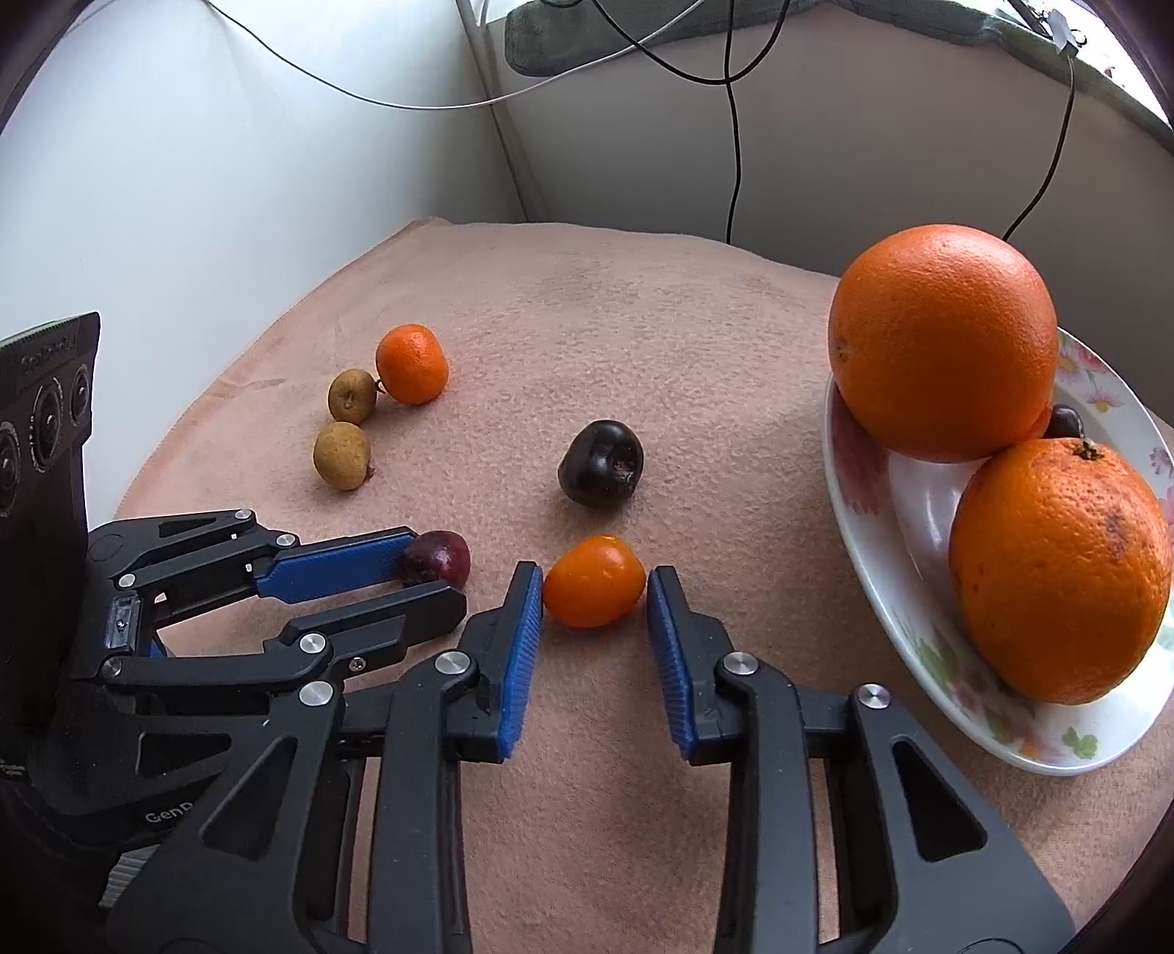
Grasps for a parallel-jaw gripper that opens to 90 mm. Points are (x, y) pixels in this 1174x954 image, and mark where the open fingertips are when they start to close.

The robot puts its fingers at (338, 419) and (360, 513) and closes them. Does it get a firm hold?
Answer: No

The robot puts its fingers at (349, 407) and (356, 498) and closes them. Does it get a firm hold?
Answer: No

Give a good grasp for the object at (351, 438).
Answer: [[310, 498], [386, 420]]

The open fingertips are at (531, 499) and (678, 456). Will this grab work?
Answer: Yes

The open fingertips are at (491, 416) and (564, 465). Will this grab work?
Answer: No

